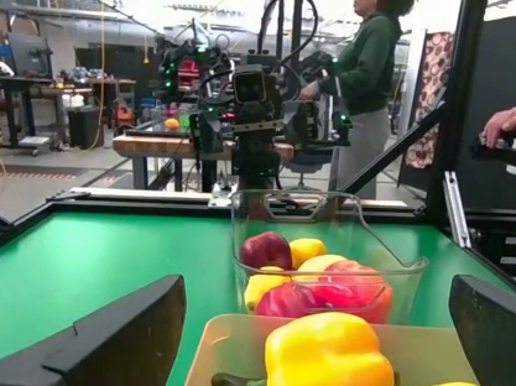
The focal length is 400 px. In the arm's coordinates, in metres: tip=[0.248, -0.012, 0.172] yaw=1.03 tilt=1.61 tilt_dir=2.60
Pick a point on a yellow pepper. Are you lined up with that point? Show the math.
Yellow pepper: at (329, 373)
Where the gripper would land if lowered vertically: below the image
Offset right in the image ≈ 0.020 m
Offset up in the image ≈ 0.101 m
Image right, in the arm's axes = (cos(yaw), sin(yaw)) = (cos(1.03), sin(1.03)) = (0.515, 0.857)
Image up, in the arm's axes = (-sin(yaw), cos(yaw)) = (-0.857, 0.515)
Move = offset right × image right + offset up × image up = 0.020 × (0.515, 0.857) + 0.101 × (-0.857, 0.515) = (-0.076, 0.069) m
Goal = tip + move = (0.248, -0.012) + (-0.076, 0.069) = (0.172, 0.057) m
Distance to move = √((-0.076)² + 0.069²) = 0.103 m
Lined up (within 0.02 m)? 0.103 ≥ 0.02, so no
